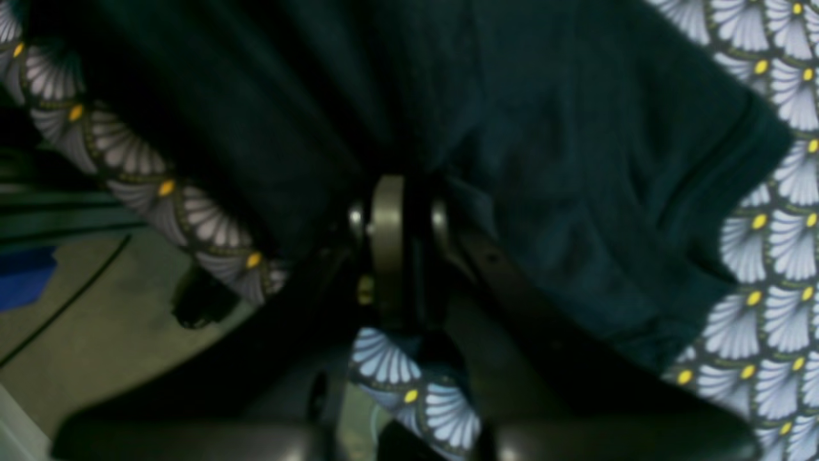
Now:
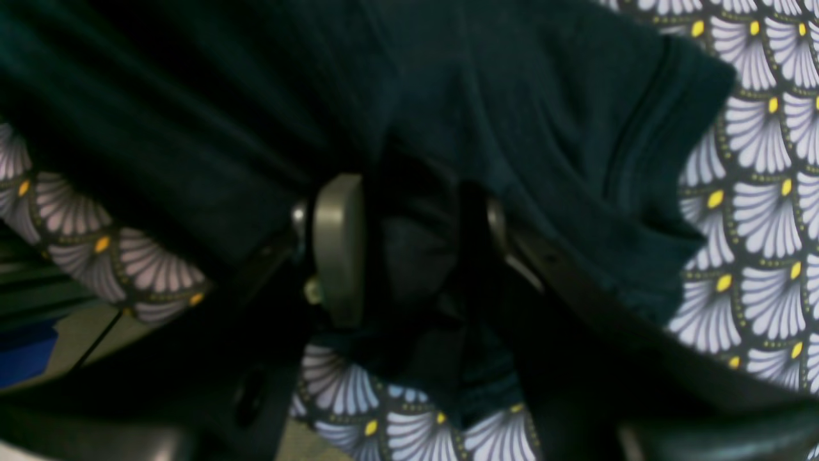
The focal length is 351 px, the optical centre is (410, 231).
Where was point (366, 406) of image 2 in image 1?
[408, 377]
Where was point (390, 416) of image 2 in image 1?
[430, 387]
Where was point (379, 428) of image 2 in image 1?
[418, 396]
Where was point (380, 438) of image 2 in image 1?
[418, 406]
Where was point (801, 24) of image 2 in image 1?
out of view
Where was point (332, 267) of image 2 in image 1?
moved
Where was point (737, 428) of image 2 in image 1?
on the gripper
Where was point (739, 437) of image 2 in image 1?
on the gripper
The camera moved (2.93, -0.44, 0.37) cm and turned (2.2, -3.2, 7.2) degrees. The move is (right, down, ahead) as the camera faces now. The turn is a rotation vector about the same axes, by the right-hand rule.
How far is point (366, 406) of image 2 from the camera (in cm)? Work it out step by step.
Match in image 1: (408, 377)
Lens distortion: small
With the camera's turn undone = (408, 377) rotated by (-2.2, 3.2, -7.2) degrees = (447, 391)
Parallax in x = 447 - 366 = 81 px
Pixels from centre = 447 - 410 = 37 px
Depth = (focal length × move right - pixels from centre × move ahead) / parallax = (351 × 2.93 - 37 × 0.37) / 81 = (1028.43 - 13.69) / 81 = 1014.74 / 81 = 12.5 cm
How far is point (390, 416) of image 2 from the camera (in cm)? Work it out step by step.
Match in image 1: (430, 387)
Lens distortion: small
With the camera's turn undone = (430, 387) rotated by (-2.2, 3.2, -7.2) degrees = (471, 399)
Parallax in x = 471 - 390 = 81 px
Pixels from centre = 471 - 410 = 61 px
Depth = (focal length × move right - pixels from centre × move ahead) / parallax = (351 × 2.93 - 61 × 0.37) / 81 = (1028.43 - 22.57) / 81 = 1005.86 / 81 = 12.4 cm
